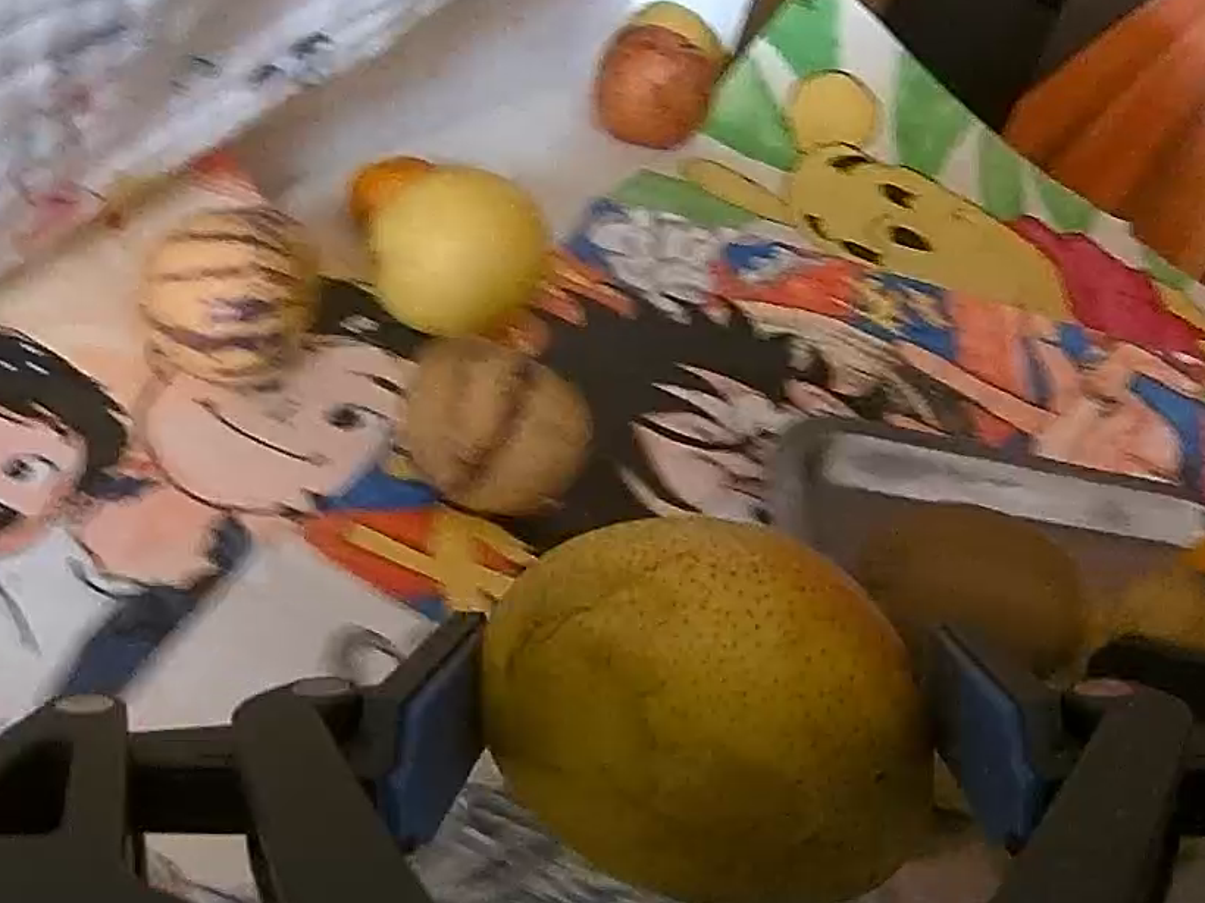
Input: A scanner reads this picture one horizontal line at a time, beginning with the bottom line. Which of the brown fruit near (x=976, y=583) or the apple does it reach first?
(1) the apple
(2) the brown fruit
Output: 2
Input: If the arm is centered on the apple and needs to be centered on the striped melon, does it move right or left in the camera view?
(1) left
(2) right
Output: 1
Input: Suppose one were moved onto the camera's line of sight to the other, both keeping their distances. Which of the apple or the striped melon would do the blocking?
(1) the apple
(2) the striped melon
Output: 2
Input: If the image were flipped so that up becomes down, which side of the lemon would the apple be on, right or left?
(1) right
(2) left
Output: 1
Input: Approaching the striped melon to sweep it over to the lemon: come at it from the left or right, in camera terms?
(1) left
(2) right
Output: 1
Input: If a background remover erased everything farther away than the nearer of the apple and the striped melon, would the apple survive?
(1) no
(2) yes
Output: 1
